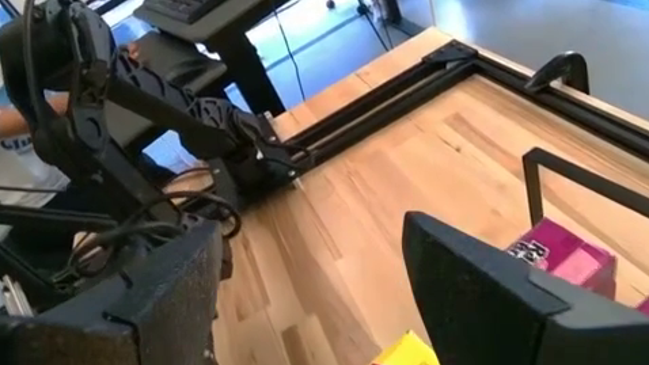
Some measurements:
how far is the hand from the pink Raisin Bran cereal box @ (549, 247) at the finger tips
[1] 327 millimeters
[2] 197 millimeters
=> [2] 197 millimeters
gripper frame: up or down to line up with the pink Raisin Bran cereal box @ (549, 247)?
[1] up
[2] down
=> [2] down
